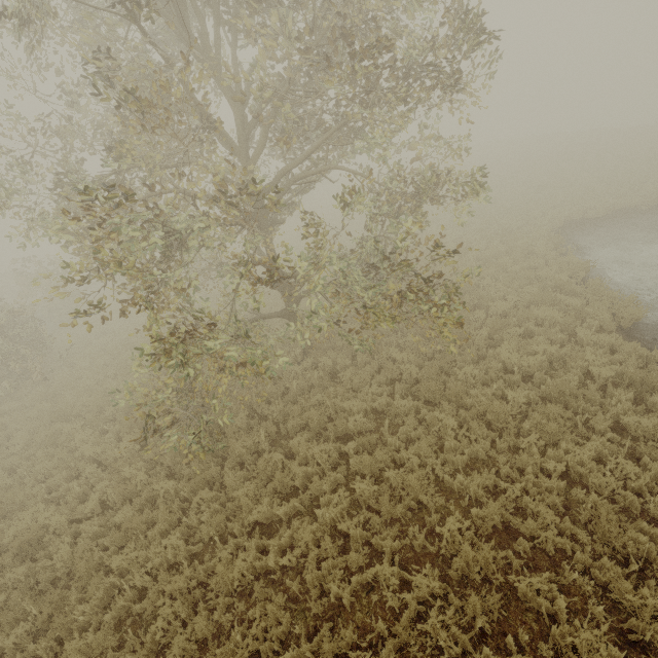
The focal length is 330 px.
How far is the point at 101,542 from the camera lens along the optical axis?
7.27 meters

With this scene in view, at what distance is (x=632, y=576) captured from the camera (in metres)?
4.87

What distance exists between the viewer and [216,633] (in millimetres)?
5492

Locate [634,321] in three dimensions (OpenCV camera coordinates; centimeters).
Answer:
(880, -22, 946)

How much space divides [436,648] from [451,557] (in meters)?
1.25

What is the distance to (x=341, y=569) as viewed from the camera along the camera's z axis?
586 cm

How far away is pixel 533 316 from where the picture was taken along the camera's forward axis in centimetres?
998

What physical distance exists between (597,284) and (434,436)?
7.74 m

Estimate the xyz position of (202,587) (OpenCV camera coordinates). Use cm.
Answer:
(-238, 484, 616)

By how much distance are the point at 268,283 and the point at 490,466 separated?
235 inches

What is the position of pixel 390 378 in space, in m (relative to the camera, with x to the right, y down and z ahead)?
(1.83, 1.49, 9.84)

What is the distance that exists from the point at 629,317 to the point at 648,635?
7753 millimetres

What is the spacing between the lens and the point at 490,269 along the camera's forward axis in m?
12.9

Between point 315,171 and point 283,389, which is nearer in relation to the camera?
point 315,171

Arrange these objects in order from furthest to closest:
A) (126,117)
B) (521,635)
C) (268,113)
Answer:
(126,117)
(268,113)
(521,635)

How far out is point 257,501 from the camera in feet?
23.2

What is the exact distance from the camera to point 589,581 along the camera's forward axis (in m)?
4.93

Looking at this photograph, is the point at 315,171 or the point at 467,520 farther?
the point at 315,171

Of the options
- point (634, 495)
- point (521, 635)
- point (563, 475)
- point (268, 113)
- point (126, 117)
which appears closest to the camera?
point (521, 635)

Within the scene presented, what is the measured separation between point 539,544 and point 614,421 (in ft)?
11.1

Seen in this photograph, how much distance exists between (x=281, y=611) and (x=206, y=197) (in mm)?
8315

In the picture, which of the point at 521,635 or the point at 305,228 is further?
the point at 305,228
